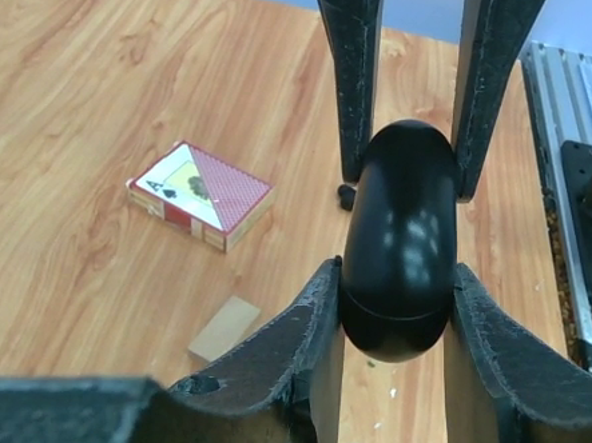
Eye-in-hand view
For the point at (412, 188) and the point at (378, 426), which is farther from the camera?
The point at (378, 426) is the more distant one.
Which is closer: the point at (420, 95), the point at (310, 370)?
The point at (310, 370) is in front.
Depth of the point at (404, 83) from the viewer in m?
Somewhere near 0.636 m.
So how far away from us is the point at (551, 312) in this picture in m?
I'd say 0.451 m.
